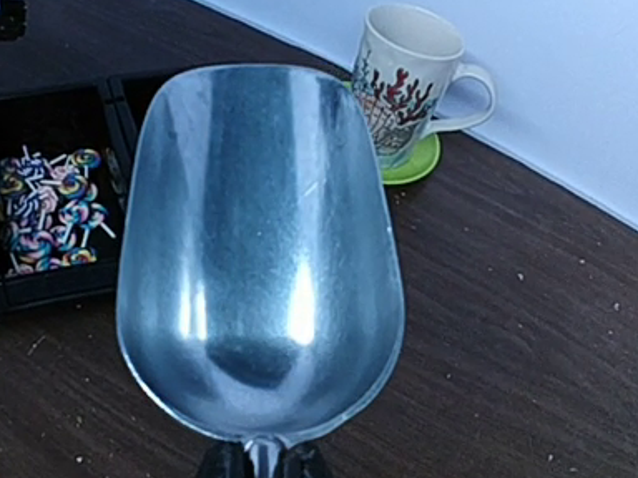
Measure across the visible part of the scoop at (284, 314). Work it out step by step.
True size ≈ 5.8 cm
Opposite edges: (117, 314), (404, 314)
Apparent size = 404 - 117 = 287 px
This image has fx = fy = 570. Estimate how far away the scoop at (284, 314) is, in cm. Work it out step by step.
Distance = focal length · true size / apparent size = 570 · 5.8 / 287 = 11.5 cm
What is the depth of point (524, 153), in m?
0.598
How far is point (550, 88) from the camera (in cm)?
54.6
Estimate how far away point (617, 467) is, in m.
0.338
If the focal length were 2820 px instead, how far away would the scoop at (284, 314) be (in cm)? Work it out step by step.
Distance = focal length · true size / apparent size = 2820 · 5.8 / 287 = 57.0 cm
